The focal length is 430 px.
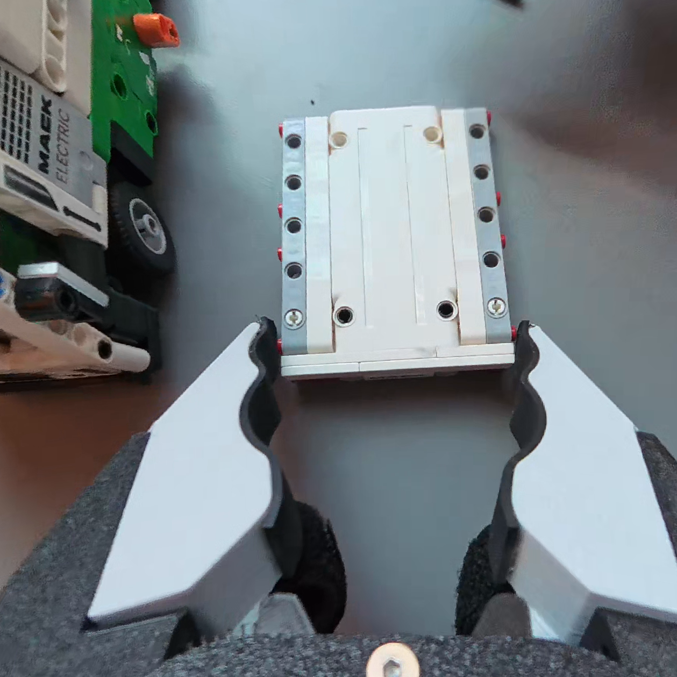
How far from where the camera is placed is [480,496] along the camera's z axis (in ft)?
0.450

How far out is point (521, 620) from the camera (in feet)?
0.171

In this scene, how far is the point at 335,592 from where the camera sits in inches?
5.44

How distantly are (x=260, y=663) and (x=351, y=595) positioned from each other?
0.102 meters

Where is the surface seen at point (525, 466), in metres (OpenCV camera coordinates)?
(0.036, 0.024, 0.076)

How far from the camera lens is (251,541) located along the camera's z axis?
68 millimetres

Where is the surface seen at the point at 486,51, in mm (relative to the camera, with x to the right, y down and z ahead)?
(57, -107, 165)

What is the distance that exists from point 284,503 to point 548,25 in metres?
0.193

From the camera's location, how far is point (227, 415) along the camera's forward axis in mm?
97

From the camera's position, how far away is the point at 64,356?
11.8 cm

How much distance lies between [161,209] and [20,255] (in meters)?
0.064

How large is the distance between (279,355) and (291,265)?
0.031 meters

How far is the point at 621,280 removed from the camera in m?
0.143

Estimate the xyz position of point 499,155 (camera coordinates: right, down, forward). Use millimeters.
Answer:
(60, -66, 158)

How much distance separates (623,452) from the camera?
0.076 metres

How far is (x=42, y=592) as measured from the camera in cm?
6.6
